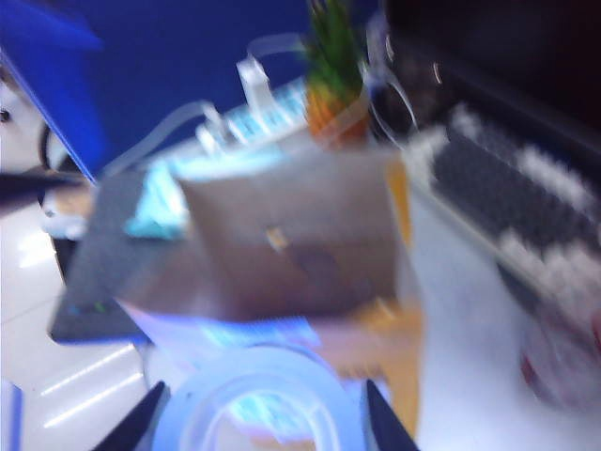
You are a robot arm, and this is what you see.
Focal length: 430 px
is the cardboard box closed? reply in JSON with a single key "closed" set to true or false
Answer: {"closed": false}
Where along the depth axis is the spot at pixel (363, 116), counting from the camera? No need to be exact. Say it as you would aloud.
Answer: Sixty-three centimetres.
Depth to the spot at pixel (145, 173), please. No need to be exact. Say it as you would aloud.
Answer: Sixty-seven centimetres.
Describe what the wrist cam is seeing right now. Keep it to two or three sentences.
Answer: A blurry view of a cluttered desk with an open cardboard box in the middle, just past a round pale object at the bottom edge. Behind the box are a power strip with white plugs and cables and something that looks like a pineapple, with a dark keyboard off to the right. There's a blue panel at the back and a shiny light floor on the left.
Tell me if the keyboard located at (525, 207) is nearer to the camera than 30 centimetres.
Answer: No.
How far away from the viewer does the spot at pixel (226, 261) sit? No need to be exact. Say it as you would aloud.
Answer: Thirty centimetres.
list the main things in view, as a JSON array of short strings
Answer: ["open cardboard box", "keyboard", "power strip", "white plugs and cables", "pineapple-like object", "light teal crumpled item", "blue panel", "round pale object at the bottom edge"]
